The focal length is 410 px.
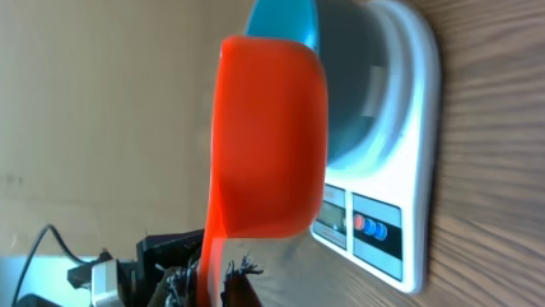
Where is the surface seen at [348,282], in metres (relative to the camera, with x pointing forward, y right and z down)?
(0.401, 0.069, 0.120)

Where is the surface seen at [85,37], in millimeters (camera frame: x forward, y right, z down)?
(929, -444, -277)

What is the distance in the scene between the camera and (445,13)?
1.013 feet

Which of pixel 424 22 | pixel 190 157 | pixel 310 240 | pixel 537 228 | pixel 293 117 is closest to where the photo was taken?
pixel 293 117

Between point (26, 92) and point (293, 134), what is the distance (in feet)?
3.234

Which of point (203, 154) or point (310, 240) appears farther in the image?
point (203, 154)

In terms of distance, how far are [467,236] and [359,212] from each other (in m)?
0.092

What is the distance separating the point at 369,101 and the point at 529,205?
10.8 centimetres

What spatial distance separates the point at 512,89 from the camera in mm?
258

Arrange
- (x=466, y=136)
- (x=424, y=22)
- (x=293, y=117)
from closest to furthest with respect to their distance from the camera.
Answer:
1. (x=293, y=117)
2. (x=466, y=136)
3. (x=424, y=22)

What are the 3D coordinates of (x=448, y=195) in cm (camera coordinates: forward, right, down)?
(29.7, 11.8, 2.8)

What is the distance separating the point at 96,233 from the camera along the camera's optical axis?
3.348 feet

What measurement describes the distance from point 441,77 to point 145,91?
85.1cm

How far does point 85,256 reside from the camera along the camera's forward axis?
1017 mm

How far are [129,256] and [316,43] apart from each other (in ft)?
3.195

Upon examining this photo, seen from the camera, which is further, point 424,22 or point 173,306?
point 424,22

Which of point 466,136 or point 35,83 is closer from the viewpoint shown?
point 466,136

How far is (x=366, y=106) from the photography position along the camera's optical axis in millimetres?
292

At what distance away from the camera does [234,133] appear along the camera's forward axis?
0.090 m

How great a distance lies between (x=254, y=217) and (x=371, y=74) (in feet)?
0.706

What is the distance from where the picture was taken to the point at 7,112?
0.871 meters

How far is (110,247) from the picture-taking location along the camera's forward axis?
104.4 centimetres

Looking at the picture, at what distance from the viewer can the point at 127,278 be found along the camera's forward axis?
0.403 m
